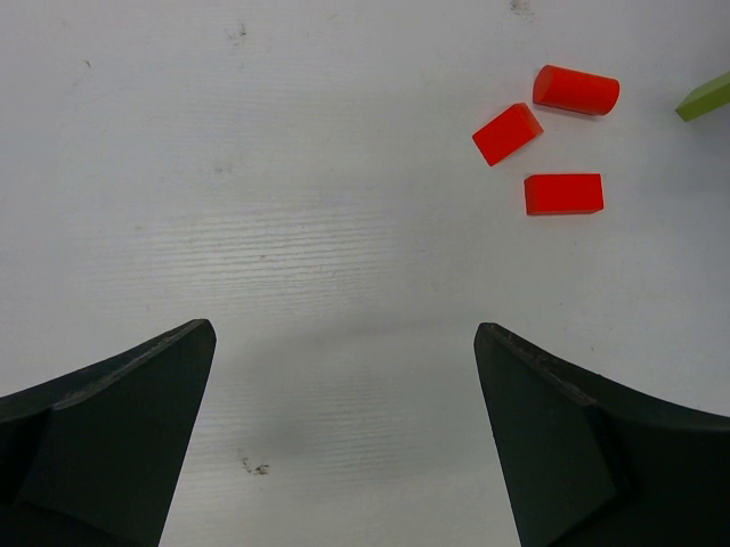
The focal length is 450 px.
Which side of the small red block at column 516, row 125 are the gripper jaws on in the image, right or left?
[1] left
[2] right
1
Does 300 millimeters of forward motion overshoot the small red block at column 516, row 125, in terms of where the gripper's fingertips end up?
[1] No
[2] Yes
2
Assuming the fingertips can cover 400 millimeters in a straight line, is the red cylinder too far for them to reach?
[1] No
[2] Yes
1
